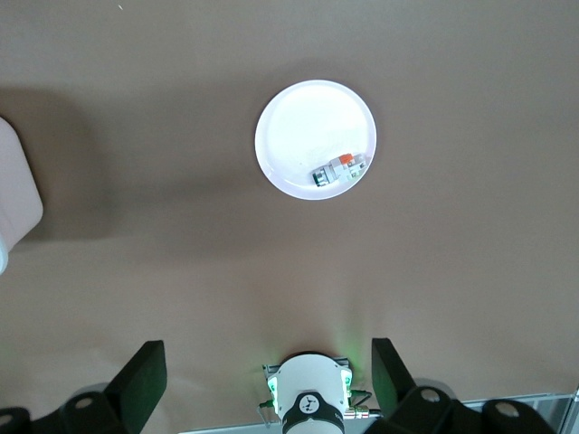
The real-world width of the plate @ [317, 121] is close to 185 mm.
The range from the camera to the plate @ [317, 121] is 532 mm.
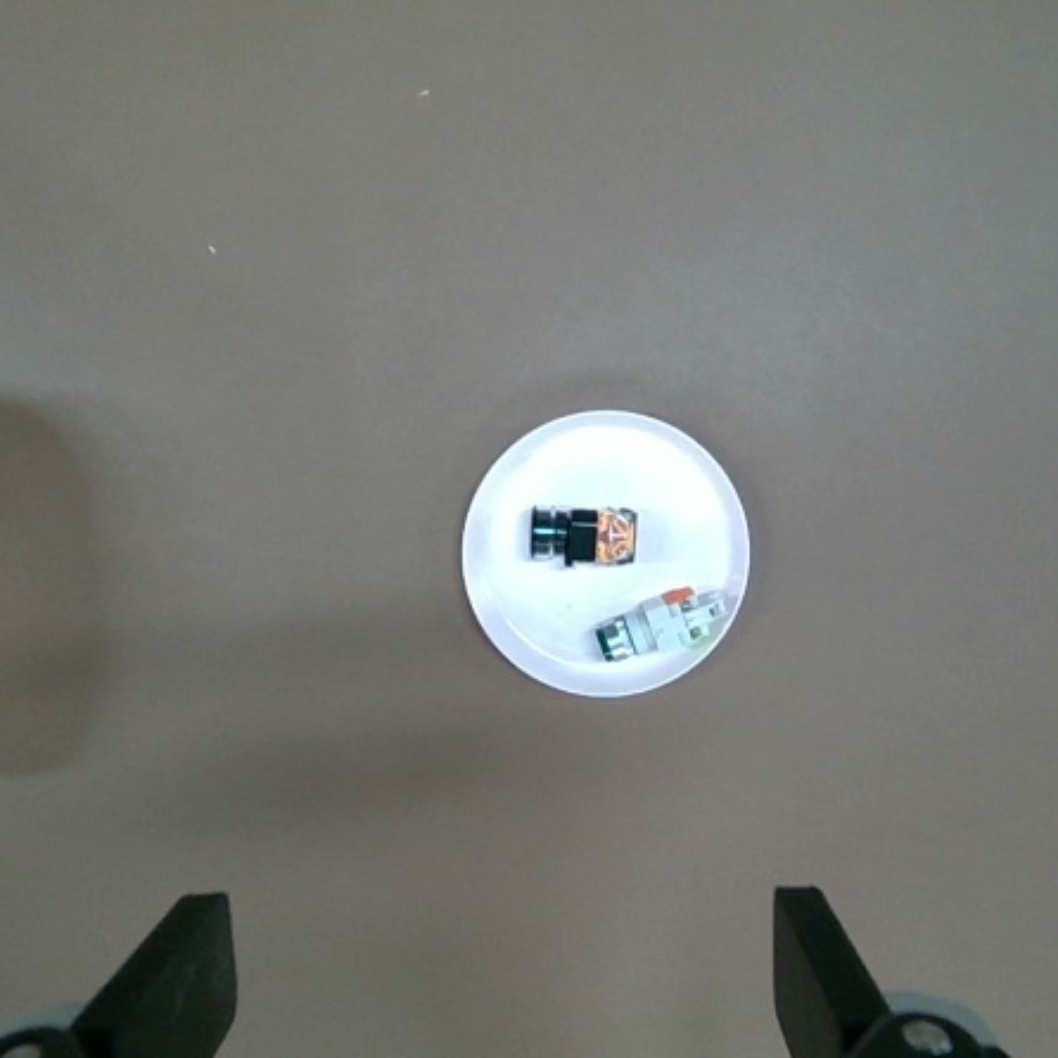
The range from the camera to the plate is 598 mm.
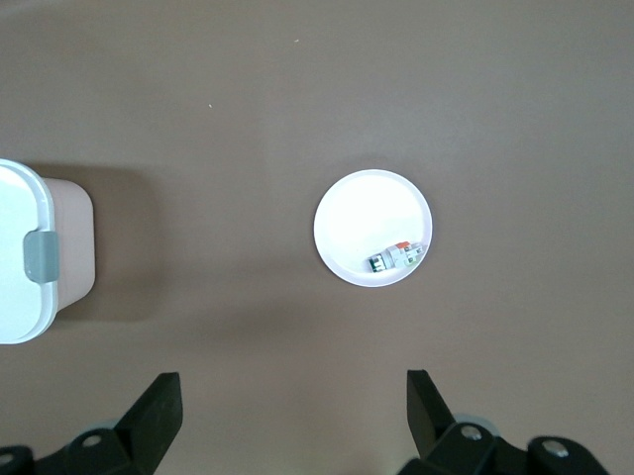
The range from the camera to the plate is 611 mm.
